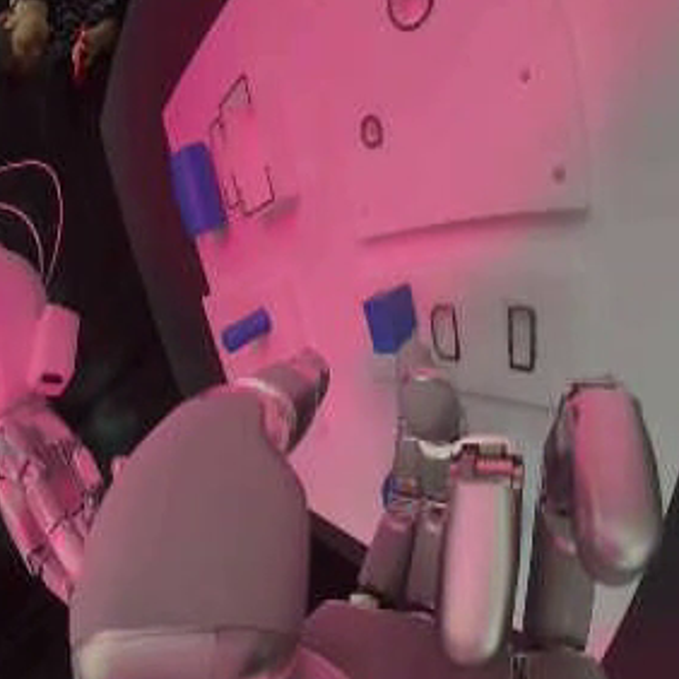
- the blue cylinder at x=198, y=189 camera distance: 24.3 cm
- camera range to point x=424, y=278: 15.8 cm
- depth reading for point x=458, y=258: 14.2 cm
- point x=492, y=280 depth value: 13.3 cm
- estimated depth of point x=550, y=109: 9.5 cm
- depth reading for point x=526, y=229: 11.7 cm
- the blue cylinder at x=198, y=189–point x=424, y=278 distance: 19.1 cm
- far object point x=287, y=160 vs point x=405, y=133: Point x=287, y=160
